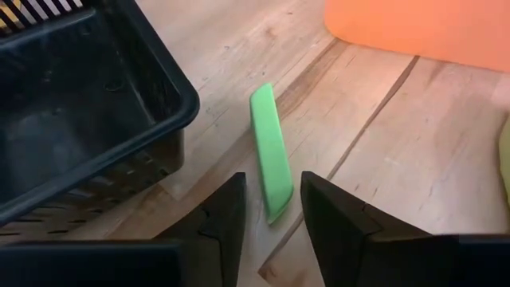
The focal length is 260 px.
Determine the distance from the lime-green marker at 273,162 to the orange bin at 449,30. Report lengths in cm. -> ~12 cm
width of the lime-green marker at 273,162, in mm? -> 11 mm or so.
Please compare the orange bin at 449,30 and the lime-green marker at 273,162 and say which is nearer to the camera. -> The lime-green marker is the nearer one.
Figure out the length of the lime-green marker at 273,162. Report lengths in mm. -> That's around 54 mm.
